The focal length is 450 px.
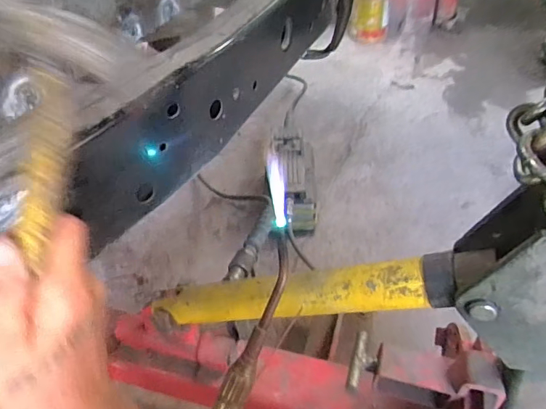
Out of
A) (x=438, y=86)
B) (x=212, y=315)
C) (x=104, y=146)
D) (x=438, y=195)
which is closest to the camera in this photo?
(x=104, y=146)

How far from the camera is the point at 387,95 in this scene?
164.8 cm

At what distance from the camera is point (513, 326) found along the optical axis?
45.0 centimetres

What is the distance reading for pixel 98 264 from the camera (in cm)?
112.3

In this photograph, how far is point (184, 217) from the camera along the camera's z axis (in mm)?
1258

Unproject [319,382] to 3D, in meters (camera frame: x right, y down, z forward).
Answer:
(0.072, 0.278, 0.711)

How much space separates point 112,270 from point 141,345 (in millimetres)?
436

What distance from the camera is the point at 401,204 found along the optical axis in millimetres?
1262

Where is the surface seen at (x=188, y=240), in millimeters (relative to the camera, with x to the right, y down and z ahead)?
(-223, 94, 1191)

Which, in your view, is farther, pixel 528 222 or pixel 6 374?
pixel 528 222

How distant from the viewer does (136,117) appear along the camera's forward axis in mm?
382

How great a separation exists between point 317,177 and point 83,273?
109.1 cm

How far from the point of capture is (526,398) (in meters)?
0.54

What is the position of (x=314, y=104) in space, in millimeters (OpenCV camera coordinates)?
(144, -350, 1580)

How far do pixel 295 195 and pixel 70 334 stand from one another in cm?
87.0

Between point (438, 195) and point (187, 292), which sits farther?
point (438, 195)

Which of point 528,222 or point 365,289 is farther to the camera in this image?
point 365,289

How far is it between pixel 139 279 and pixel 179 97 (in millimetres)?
808

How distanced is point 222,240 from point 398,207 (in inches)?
19.26

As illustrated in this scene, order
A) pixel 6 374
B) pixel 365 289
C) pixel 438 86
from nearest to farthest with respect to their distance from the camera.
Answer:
1. pixel 6 374
2. pixel 365 289
3. pixel 438 86

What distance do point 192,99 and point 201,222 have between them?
842 mm

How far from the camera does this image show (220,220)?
1.22 metres

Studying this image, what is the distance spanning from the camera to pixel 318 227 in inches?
47.07
